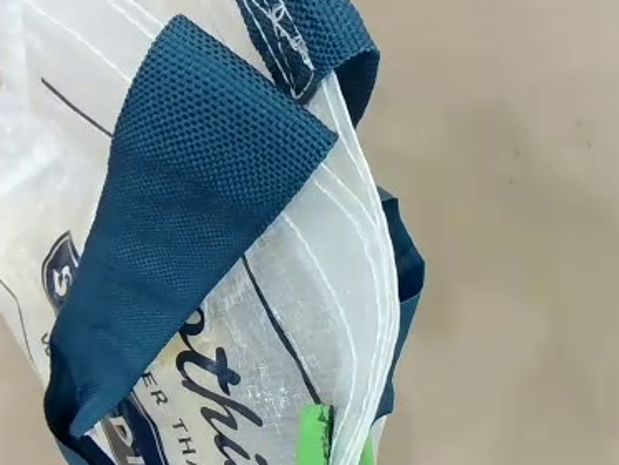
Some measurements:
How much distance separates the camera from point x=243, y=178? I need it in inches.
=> 4.5 in
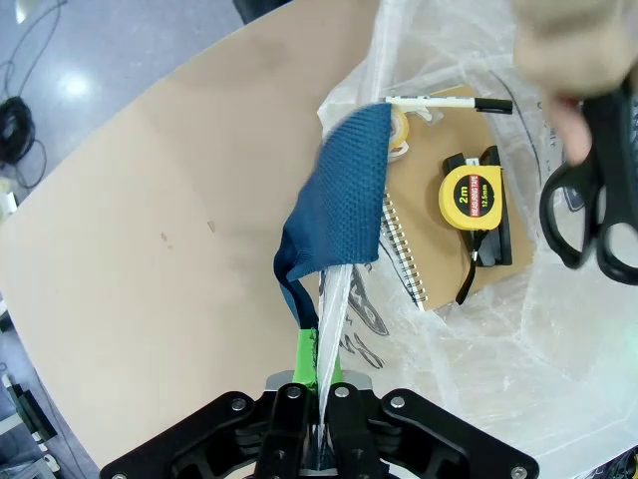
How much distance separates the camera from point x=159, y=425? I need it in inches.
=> 15.4 in
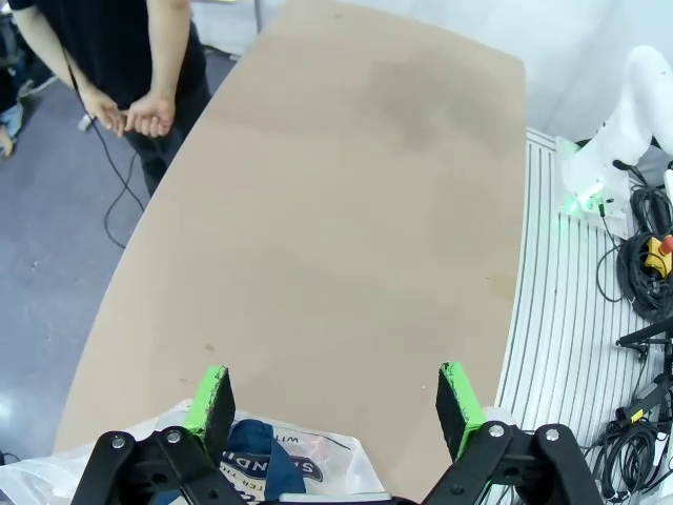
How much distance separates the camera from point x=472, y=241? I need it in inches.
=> 22.8 in
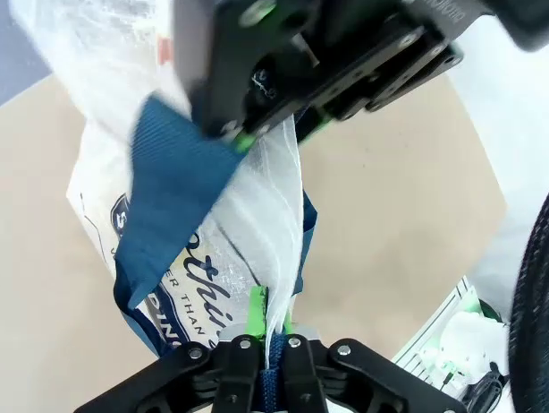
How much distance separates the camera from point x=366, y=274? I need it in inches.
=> 17.5 in
